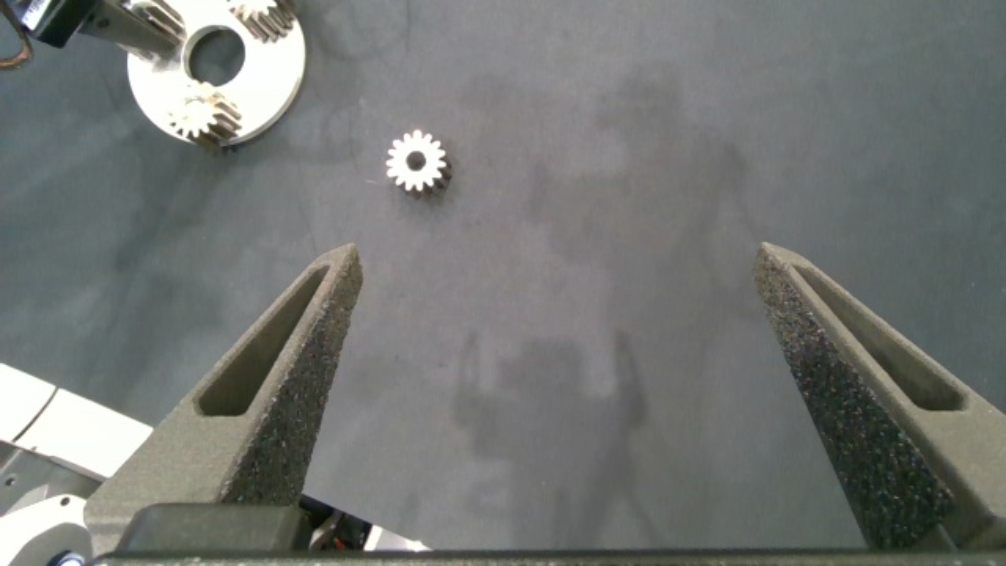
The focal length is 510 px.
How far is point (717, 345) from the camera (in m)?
0.36
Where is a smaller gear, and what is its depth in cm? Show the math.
Location: (205, 118)
Edge pixels: (182, 98), (229, 141)
Size in pixels = √((229 - 182)² + (141 - 98)²) = 64 px
Physical size ≈ 4.5 cm
Depth = focal length · physical size / size in pixels = 510 · 4.5 / 64 = 35.9 cm
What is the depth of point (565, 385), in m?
0.36
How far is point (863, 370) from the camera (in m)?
0.08
